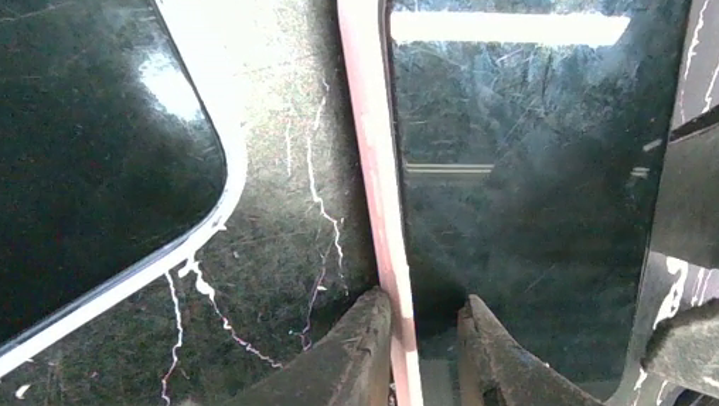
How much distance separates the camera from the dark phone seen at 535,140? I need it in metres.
The camera is 0.131 m from the dark phone seen at 535,140.
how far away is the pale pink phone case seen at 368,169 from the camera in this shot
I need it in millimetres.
Looks like 126 mm.
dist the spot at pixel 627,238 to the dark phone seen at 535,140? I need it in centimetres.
I get 4.5 cm.
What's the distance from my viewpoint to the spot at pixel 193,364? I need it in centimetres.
Roughly 12.4 cm from the viewpoint.
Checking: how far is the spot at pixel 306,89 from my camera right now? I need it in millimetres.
Approximately 117 mm.
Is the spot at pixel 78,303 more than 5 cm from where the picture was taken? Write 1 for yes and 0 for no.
1
